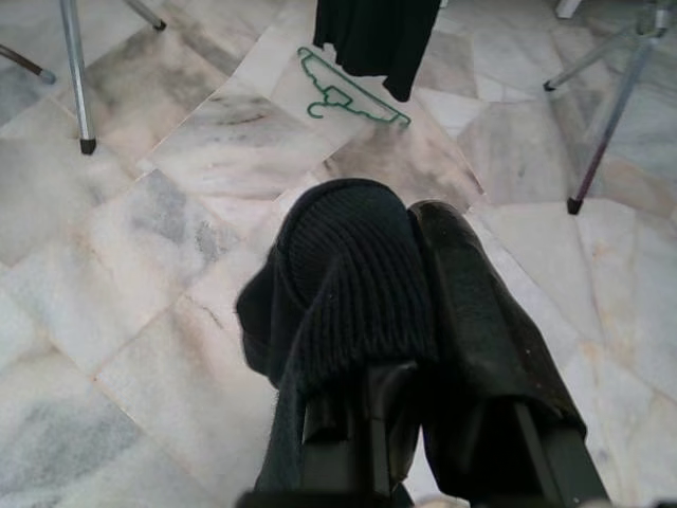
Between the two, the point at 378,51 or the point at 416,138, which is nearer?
the point at 378,51

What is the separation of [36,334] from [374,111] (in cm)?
83.6

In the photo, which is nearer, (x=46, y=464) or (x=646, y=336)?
(x=46, y=464)

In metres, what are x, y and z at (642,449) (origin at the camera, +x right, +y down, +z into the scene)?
(0.519, 0.342, 0.737)

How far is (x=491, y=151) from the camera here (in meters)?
1.014

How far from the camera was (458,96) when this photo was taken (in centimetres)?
109.9

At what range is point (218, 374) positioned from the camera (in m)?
0.727

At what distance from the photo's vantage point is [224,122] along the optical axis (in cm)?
98.7

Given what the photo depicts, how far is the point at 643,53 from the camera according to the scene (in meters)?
0.787

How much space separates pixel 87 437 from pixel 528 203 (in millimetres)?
949

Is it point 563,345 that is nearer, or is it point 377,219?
point 377,219

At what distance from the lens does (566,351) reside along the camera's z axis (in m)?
0.802

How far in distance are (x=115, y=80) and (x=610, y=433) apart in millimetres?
1270

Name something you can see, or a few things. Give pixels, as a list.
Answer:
- green hanger [344,95]

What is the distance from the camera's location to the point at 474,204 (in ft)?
3.072

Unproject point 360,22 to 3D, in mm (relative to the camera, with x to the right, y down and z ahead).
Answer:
(35, -402, 756)

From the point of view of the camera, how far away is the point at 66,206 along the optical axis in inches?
33.41

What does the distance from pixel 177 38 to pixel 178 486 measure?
3.395 feet
